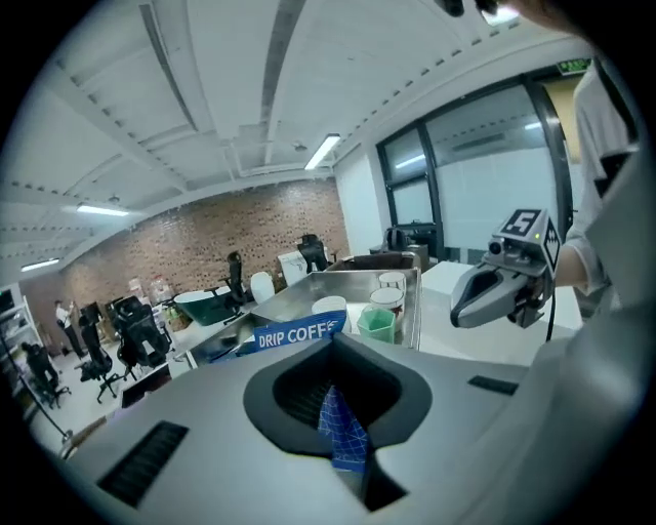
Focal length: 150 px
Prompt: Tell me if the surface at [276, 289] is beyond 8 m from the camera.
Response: no

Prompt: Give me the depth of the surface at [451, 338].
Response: about 1.15 m

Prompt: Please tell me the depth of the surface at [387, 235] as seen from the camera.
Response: about 2.27 m

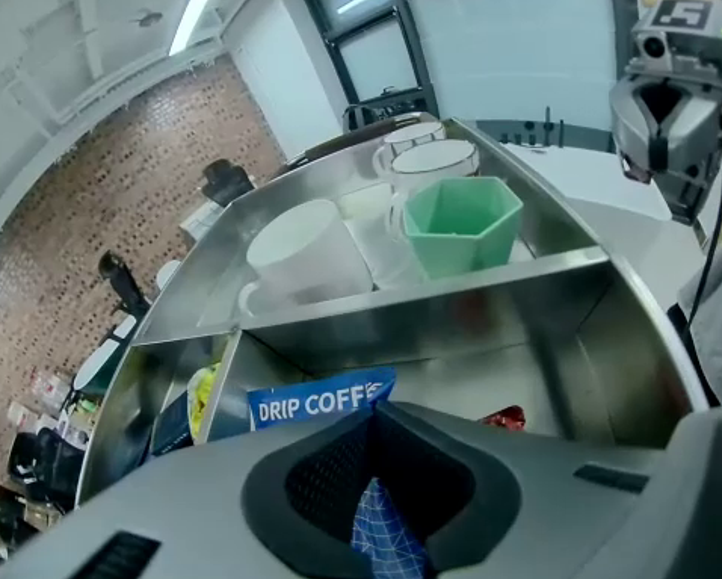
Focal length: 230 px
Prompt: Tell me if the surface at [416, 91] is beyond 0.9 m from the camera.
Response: yes

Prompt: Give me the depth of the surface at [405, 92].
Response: about 1.88 m

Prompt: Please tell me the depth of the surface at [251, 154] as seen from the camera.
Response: about 2.83 m

